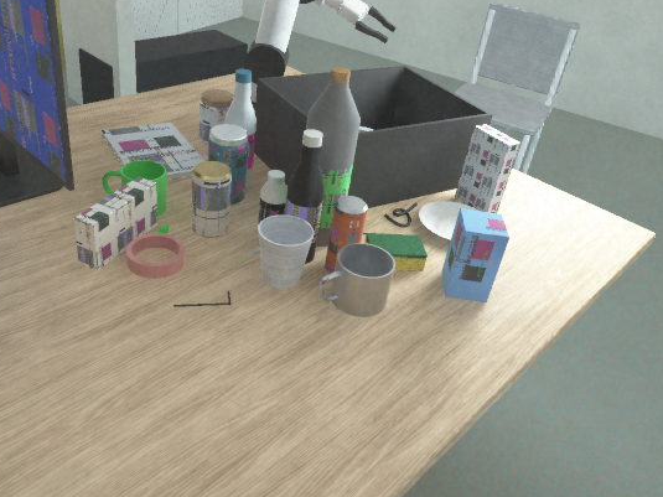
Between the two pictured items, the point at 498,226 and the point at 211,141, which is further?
the point at 211,141

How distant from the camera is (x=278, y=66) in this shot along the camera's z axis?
1451mm

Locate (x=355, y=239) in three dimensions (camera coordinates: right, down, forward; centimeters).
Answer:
(3.8, -1.4, 99.8)

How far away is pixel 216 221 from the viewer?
1.064 meters

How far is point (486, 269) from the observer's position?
3.291 feet

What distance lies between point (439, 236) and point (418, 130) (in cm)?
20.9

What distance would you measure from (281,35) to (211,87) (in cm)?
31.8

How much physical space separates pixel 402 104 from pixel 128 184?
2.467ft

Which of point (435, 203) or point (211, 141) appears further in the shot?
point (435, 203)

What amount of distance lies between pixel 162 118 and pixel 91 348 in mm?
772

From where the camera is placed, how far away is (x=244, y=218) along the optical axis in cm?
115.1

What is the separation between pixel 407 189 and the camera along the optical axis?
127.6cm

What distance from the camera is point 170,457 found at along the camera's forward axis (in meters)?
0.717

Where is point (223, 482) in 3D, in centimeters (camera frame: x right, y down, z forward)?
(-12.2, 26.4, 70.1)

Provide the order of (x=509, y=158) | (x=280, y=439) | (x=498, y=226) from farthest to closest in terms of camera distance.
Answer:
(x=509, y=158), (x=498, y=226), (x=280, y=439)

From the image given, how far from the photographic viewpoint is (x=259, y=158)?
1357 millimetres

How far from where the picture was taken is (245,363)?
0.853 metres

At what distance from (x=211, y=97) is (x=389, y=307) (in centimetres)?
64.4

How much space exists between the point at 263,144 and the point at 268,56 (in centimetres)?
25.2

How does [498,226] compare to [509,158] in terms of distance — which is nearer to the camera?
[498,226]

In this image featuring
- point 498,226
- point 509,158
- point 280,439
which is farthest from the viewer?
point 509,158

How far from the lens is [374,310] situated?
3.175ft

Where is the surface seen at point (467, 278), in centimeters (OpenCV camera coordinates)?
(22.3, 4.8, 101.5)
